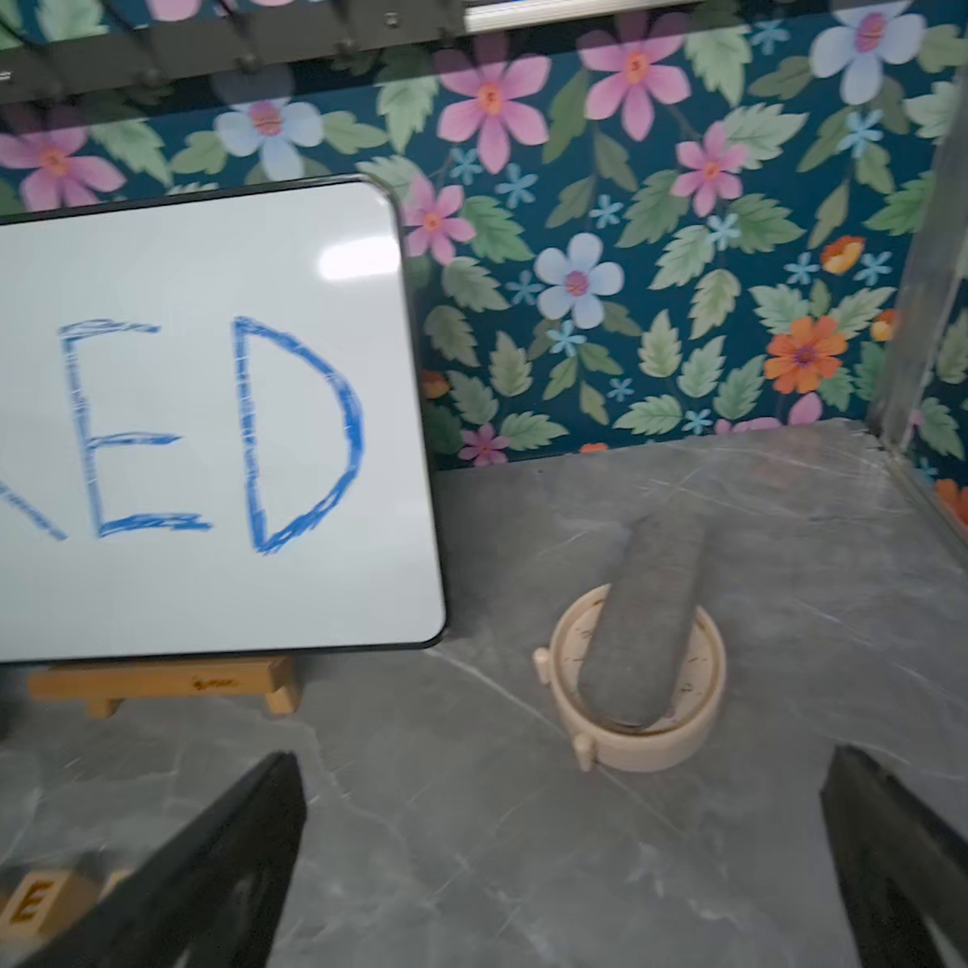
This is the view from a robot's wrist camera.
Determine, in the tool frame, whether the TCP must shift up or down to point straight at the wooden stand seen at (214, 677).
down
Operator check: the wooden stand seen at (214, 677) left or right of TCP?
left
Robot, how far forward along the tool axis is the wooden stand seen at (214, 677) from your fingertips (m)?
~0.227 metres
